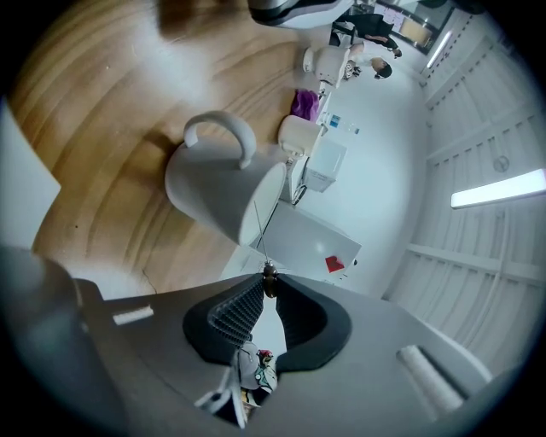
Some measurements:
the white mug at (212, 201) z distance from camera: 0.080 metres
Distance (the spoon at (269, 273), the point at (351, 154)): 1.846 metres
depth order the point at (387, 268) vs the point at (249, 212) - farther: the point at (387, 268)
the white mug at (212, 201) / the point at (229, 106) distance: 0.123 metres
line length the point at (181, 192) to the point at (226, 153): 0.047 metres
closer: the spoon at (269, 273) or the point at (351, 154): the spoon at (269, 273)
